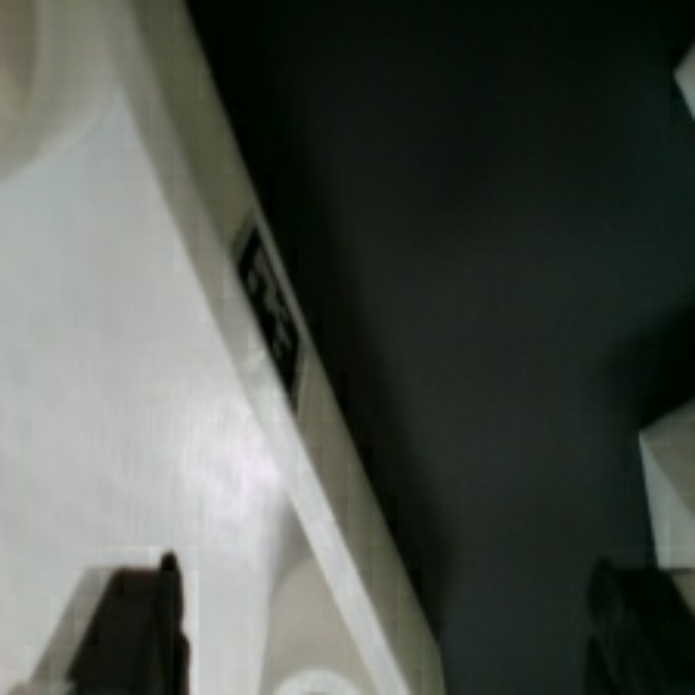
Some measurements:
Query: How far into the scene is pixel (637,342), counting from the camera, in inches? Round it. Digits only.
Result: 5
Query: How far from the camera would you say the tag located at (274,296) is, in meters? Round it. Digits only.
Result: 0.12
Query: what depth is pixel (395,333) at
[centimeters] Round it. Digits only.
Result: 13
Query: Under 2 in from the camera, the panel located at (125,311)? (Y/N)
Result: N
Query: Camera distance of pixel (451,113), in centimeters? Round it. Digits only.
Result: 12
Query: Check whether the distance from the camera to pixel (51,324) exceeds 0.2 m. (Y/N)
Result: N
